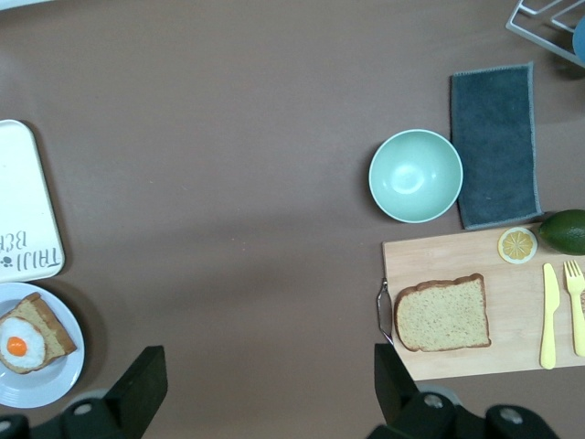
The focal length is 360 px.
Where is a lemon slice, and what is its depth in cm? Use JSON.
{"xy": [516, 244], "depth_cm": 54.7}
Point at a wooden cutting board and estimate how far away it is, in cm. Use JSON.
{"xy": [450, 256], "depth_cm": 55.8}
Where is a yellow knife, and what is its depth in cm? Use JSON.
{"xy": [551, 283], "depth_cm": 55.2}
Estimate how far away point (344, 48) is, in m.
0.542
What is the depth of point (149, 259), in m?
0.593
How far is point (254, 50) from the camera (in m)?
0.549
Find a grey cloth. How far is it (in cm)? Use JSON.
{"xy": [492, 112], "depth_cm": 53.6}
